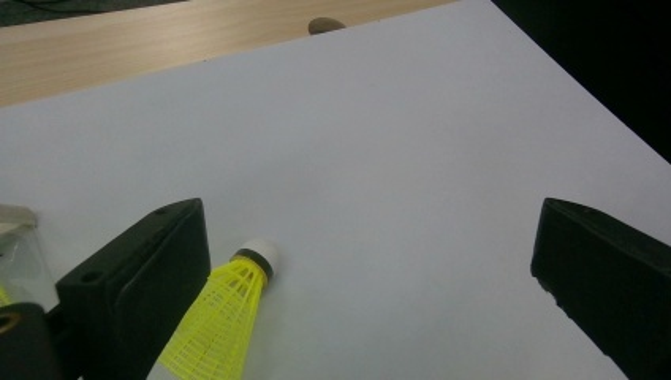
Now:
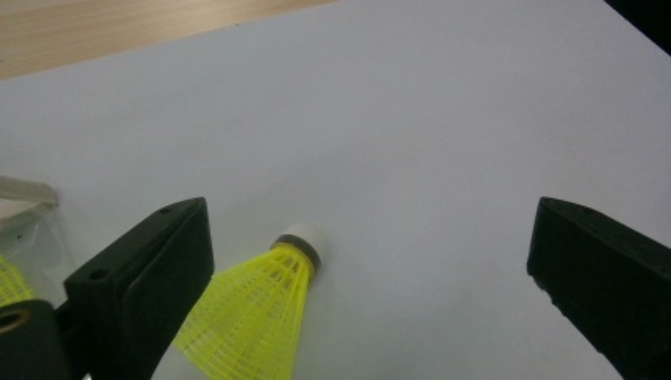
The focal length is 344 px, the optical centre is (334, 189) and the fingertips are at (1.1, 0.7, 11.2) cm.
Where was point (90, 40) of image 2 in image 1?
[67, 72]
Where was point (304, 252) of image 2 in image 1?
[258, 264]
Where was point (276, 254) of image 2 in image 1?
[233, 265]
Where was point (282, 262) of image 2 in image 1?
[238, 272]
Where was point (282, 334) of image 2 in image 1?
[238, 335]
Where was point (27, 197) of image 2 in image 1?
[9, 219]
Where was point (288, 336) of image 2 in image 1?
[243, 336]
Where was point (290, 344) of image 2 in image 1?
[245, 343]
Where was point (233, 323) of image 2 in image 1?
[195, 326]
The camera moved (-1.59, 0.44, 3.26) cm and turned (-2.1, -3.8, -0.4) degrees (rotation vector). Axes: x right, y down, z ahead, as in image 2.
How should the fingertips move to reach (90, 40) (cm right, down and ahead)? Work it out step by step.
In image 1: (67, 72)
Lens distortion: small
Corrected for the turn = (67, 72) rotated by (2.1, 3.8, 0.4) degrees = (100, 62)
Parallax in y = 62 - 40 = 22 px
Pixels from centre = 62 - 189 = -127 px
Depth = (focal length × move down - pixels from centre × move ahead) / parallax = (344 × 0.44 - (-127) × 3.26) / 22 = (151.36 - (-414.02)) / 22 = 565.38 / 22 = 25.7 cm
Right of the camera ≈ -18.5 cm
Down from the camera ≈ -11.3 cm
From the fingertips = (right, down, depth) - fingertips = (-18.5, -11.3, 25.7) - (1.1, 0.7, 11.2) = (-19.6, -12.0, 14.5) cm
Would closing now pinch that exact spot? no
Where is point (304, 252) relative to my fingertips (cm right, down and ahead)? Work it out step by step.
In image 1: (258, 264)
Lens distortion: small
Corrected for the turn = (258, 264) rotated by (2.1, 3.8, 0.4) degrees = (282, 250)
Parallax in x = 282 - 304 = -22 px
Pixels from centre = 282 - 334 = -52 px
Depth = (focal length × move right - pixels from centre × move ahead) / parallax = (344 × (-1.59) - (-52) × 3.26) / (-22) = (-546.96 - (-169.52)) / (-22) = -377.44 / (-22) = 17.2 cm
Right of the camera = (x - centre x) × depth / focal length = (304 - 334) × 17.2 / 344 = -1.5 cm
Down from the camera = (y - centre y) × depth / focal length = (252 - 189) × 17.2 / 344 = 3.1 cm
From the fingertips = (right, down, depth) - fingertips = (-1.5, 3.1, 17.2) - (1.1, 0.7, 11.2) = (-2.6, 2.4, 6.0) cm
Would closing now pinch that exact spot? no
